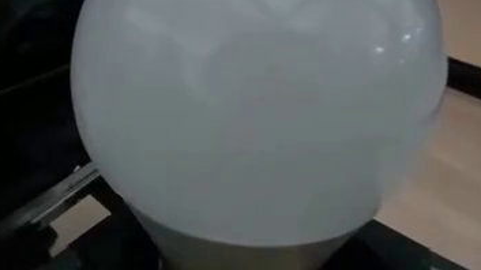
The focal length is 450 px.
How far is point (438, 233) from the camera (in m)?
0.233
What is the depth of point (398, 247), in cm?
7.6
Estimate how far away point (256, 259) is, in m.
0.069
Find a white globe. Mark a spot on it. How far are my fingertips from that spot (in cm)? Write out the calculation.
Where the fingertips would meet: pixel (234, 211), depth ≈ 10.9 cm
White globe: pixel (259, 66), depth ≈ 5.9 cm
Ahead = object depth − fingertip depth = 5.9 − 10.9 = -5.0 cm
Right of the fingertips ≈ -0.2 cm
Down from the fingertips ≈ -2.8 cm
Total distance = √(ahead² + right² + down²) = √((-5.0)² + (-0.2)² + (-2.8)²) = 5.7 cm
